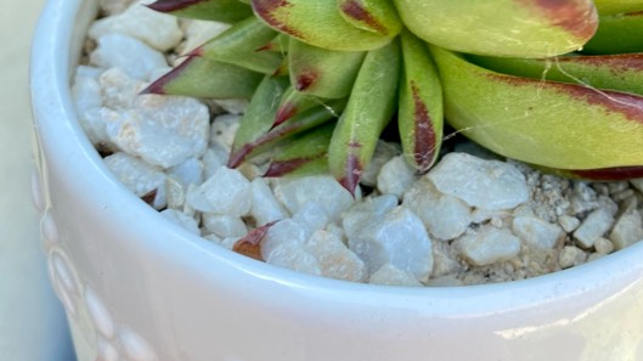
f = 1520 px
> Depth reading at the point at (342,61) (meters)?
0.212 m
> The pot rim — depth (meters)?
0.193 m
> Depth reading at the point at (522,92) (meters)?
0.201 m
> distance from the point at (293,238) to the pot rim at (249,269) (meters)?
0.019 m
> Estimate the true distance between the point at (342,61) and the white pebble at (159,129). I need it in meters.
0.033 m
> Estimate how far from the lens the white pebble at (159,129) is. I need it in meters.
0.225 m
